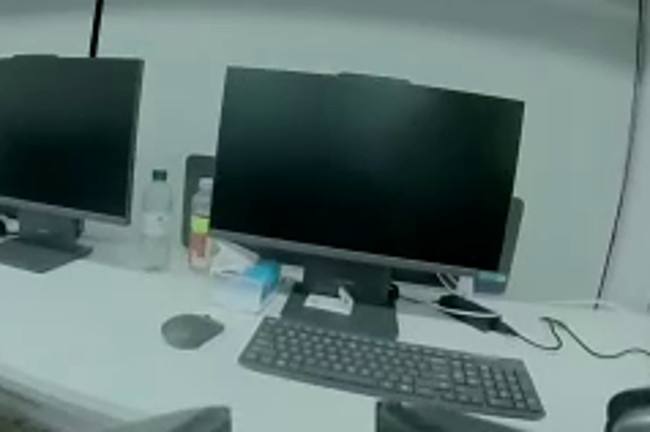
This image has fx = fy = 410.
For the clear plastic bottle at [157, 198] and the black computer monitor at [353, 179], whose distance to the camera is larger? clear plastic bottle
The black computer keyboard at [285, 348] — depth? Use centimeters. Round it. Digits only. 58
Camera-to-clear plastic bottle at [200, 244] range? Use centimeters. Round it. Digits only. 87
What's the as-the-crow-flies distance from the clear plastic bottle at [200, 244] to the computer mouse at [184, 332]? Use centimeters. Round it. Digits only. 31
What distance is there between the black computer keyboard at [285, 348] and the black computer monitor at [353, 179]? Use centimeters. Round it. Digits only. 31
